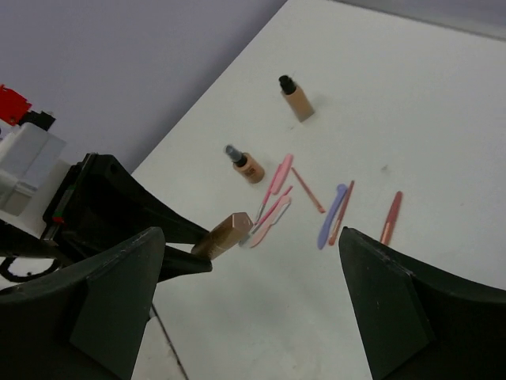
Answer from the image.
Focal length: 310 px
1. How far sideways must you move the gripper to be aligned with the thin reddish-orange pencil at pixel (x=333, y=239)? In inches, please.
4.7 in to the right
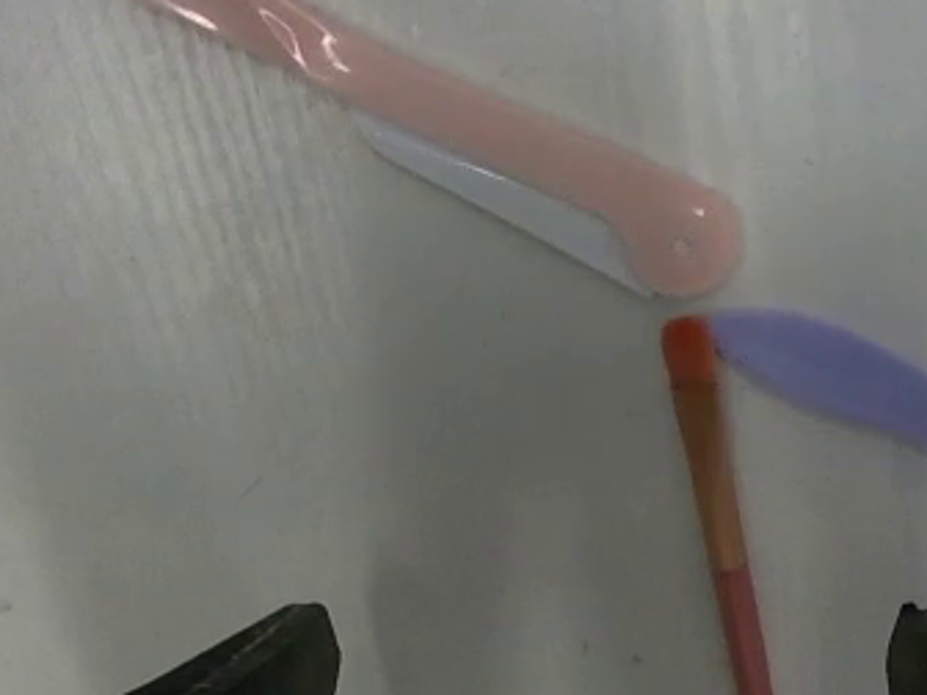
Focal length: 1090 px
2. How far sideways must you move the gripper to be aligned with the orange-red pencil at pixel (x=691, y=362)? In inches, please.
0.5 in to the right
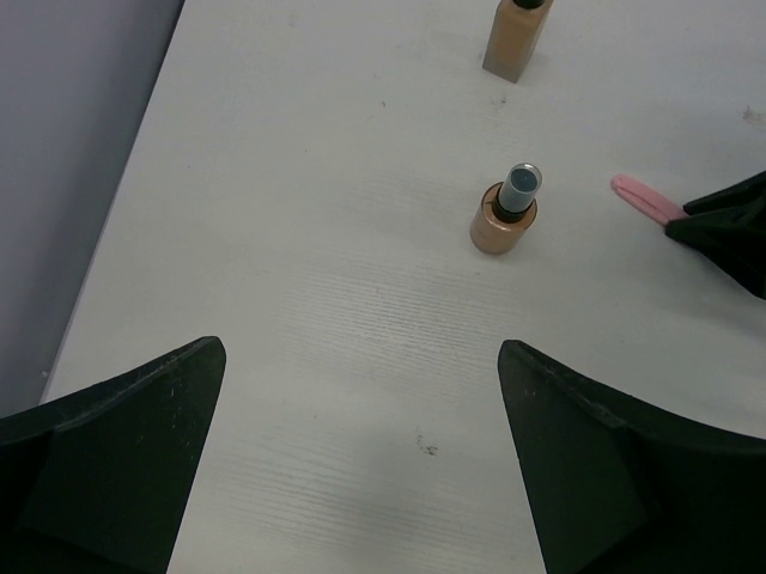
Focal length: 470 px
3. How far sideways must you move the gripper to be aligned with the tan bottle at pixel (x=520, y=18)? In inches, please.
3.9 in to the right
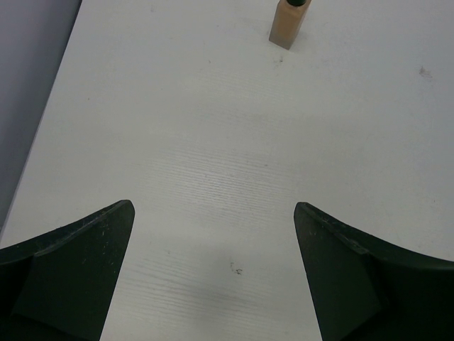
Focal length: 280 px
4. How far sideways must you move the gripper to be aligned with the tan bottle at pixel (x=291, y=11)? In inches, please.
3.1 in to the right
